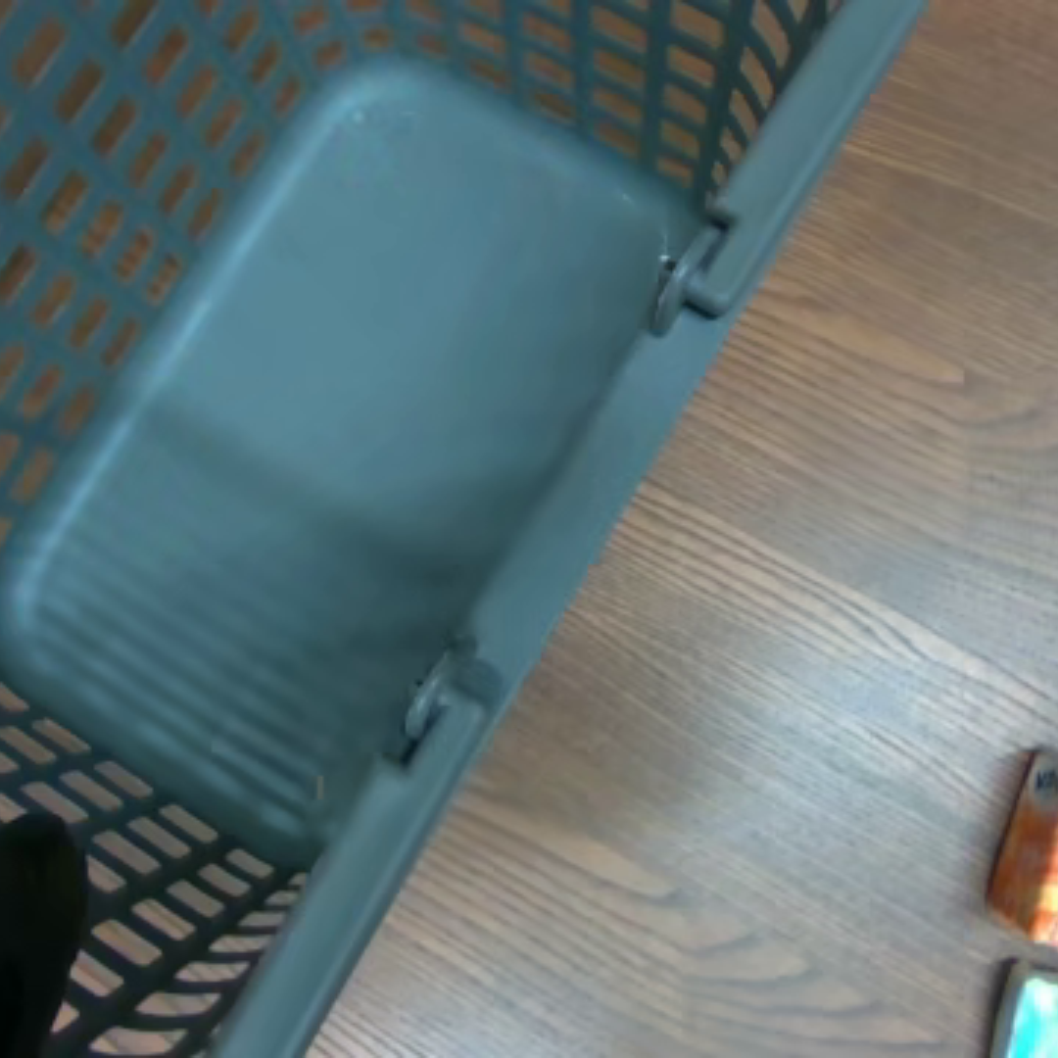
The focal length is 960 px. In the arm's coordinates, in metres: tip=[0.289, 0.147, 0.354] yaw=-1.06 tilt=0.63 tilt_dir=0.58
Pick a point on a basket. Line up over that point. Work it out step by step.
Basket: pixel (192, 310)
Going straight down, the gripper lands at: (624, 735)
Offset right in the image ≈ -0.212 m
Offset up in the image ≈ 0.201 m
Image right, in the arm's axes = (cos(yaw), sin(yaw)) = (cos(-1.06), sin(-1.06)) = (0.489, -0.872)
Image up, in the arm's axes = (-sin(yaw), cos(yaw)) = (0.872, 0.489)
Move = offset right × image right + offset up × image up = -0.212 × (0.489, -0.872) + 0.201 × (0.872, 0.489) = (0.072, 0.283) m
Goal = tip + move = (0.289, 0.147) + (0.072, 0.283) = (0.361, 0.430) m
Distance to move = √(0.072² + 0.283²) = 0.292 m
Lined up to begin with (within 0.02 m)? 0.292 ≥ 0.02, so no
